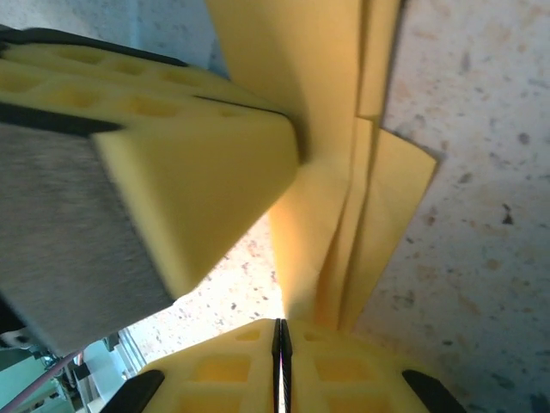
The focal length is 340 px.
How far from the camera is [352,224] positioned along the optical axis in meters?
0.073

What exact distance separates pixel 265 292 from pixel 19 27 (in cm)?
30.9

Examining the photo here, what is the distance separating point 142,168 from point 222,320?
4.32 inches

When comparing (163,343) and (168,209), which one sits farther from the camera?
(163,343)

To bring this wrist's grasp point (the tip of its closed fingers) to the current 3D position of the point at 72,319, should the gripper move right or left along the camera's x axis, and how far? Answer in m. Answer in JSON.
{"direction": "left", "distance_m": 0.039}

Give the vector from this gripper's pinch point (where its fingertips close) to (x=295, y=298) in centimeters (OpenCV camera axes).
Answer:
(0.4, -0.9, 0.2)

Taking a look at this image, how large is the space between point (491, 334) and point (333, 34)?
0.201 feet

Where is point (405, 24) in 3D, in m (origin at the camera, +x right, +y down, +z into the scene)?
(0.022, -0.031, 0.056)

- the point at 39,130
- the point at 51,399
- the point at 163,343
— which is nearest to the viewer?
the point at 39,130

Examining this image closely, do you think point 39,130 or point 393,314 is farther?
point 393,314

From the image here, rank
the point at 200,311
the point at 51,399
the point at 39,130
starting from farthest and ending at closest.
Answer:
the point at 51,399 → the point at 200,311 → the point at 39,130

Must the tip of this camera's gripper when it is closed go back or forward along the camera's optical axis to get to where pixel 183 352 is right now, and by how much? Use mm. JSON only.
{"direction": "back", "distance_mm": 24}

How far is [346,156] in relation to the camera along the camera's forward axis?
6.8cm

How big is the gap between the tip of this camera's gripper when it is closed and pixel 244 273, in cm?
3.1

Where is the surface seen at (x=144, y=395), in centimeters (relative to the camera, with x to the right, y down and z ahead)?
(-2.2, 3.0, 5.5)

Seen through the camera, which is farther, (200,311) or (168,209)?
(200,311)

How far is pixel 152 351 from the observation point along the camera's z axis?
0.255 m

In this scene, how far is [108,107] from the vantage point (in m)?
0.057

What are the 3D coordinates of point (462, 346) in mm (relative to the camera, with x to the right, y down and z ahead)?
(36, 27, 65)

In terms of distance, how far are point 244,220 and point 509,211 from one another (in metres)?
0.046

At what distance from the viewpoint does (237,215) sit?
6.5 centimetres

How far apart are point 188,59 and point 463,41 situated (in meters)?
0.081

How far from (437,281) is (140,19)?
128mm

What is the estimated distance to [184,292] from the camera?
6.3cm

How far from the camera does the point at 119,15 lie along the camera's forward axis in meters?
0.131

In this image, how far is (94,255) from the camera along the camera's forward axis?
55 mm

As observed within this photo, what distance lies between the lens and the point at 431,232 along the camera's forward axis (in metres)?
0.063
